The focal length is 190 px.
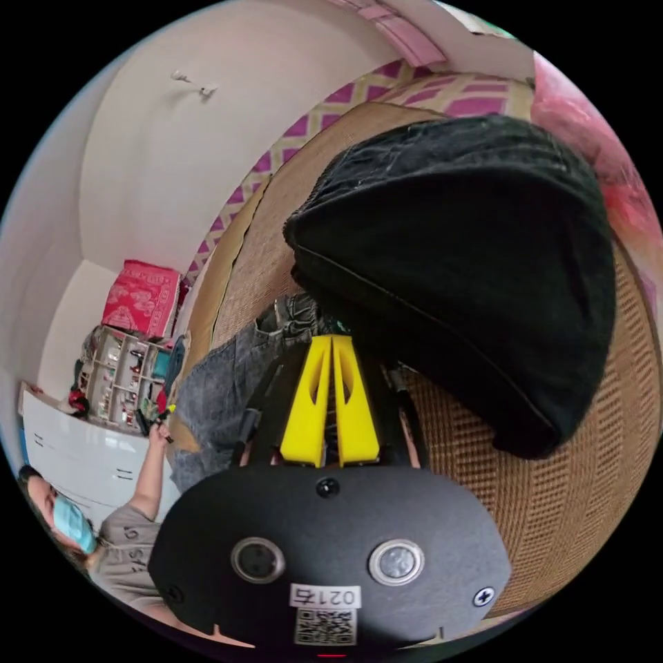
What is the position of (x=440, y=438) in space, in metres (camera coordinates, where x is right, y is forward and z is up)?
(0.127, 0.197, -0.118)

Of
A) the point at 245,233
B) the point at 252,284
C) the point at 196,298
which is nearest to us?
the point at 252,284

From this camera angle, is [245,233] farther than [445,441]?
Yes

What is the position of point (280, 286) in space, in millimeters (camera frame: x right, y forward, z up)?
(-147, 516, 143)

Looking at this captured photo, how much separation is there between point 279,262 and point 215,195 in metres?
2.038

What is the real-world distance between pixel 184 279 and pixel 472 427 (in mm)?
3826

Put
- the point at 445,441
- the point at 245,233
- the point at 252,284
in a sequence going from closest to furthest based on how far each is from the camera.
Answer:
the point at 445,441, the point at 252,284, the point at 245,233

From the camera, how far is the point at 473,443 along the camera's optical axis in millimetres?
171

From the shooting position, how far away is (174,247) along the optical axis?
6.870ft

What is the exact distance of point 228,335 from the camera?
0.661m

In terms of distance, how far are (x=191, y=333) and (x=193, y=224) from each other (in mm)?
1643

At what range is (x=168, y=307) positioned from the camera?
2399mm

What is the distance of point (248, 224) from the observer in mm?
1139

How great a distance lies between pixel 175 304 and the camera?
2.486 meters

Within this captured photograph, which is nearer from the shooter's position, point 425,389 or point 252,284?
point 425,389

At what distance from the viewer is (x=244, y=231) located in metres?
1.113

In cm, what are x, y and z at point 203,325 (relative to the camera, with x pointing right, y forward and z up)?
(-77.9, 102.0, 7.7)

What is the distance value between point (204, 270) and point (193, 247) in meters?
0.529

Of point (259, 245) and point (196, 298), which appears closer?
point (259, 245)

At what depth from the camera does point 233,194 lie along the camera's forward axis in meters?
1.632

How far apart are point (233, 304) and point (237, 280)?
14.6 cm

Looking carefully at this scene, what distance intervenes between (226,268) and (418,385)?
1248mm

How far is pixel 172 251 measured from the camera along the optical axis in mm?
2148
